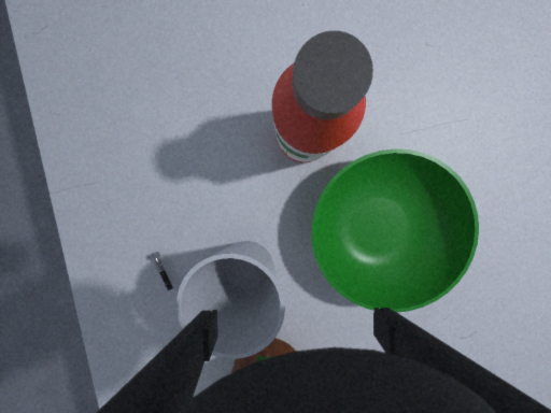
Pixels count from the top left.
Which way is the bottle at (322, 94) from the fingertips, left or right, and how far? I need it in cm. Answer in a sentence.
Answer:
I need to move sideways to line up with the bottle at (322, 94), and the move is 0.8 cm to the right.
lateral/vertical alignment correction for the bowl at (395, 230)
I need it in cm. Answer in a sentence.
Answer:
The end effector points straight at the bowl at (395, 230) after shifting 9.7 cm to the right and 2.8 cm up.
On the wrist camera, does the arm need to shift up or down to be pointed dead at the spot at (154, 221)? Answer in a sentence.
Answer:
Pointing the TCP at the spot at (154, 221) means moving it in the image up.
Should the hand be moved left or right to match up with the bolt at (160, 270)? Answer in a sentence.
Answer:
The side of the gripper that the bolt at (160, 270) is on is the left.
